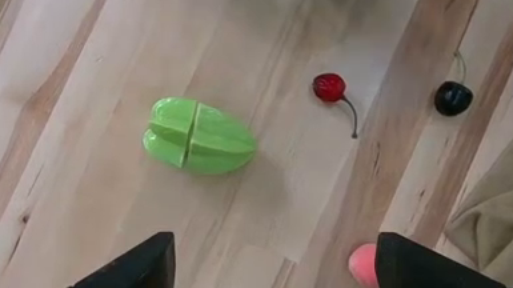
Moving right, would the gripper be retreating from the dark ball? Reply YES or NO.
NO.
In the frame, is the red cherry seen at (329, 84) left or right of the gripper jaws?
Right.
